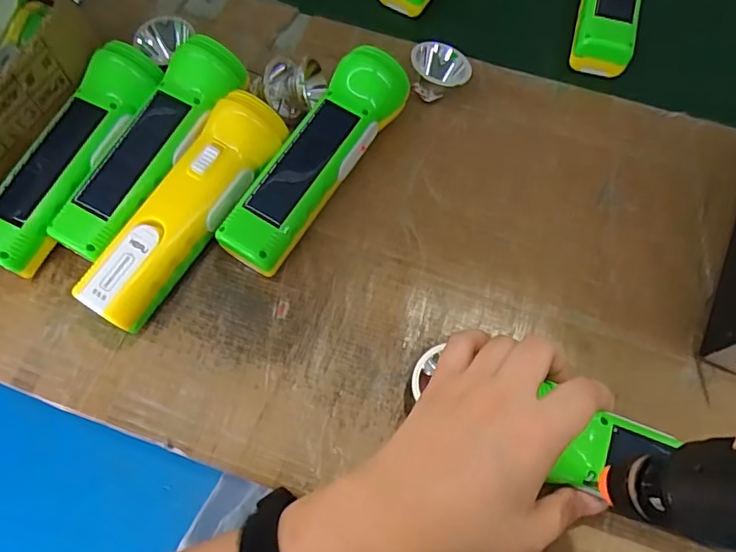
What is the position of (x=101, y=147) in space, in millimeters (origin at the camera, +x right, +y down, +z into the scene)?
(-173, -84, 353)

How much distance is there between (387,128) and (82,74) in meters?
0.212

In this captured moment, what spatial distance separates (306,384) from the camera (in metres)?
0.328

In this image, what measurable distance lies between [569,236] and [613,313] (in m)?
0.057

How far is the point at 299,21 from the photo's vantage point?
441 mm

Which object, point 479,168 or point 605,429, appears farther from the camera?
point 479,168

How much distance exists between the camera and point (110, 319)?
31.3 centimetres

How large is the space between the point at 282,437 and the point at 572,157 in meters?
0.273

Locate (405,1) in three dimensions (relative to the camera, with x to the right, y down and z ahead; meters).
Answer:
(0.030, -0.219, 0.434)

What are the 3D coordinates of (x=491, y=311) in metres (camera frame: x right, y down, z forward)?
(0.078, 0.023, 0.345)

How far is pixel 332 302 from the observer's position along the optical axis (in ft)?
1.137

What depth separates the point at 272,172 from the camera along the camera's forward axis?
34.5 cm

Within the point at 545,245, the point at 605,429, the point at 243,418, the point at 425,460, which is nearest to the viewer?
the point at 425,460

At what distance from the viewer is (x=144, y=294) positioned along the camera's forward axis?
0.321m

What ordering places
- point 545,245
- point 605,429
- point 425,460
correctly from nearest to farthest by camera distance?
1. point 425,460
2. point 605,429
3. point 545,245

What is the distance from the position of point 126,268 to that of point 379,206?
0.165 metres

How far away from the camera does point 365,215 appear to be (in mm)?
370

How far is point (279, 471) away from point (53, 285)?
192mm

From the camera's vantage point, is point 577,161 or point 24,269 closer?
point 24,269

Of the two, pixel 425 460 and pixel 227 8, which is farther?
pixel 227 8

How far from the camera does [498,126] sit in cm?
39.8

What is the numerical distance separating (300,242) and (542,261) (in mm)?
160

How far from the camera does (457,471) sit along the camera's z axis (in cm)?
24.3
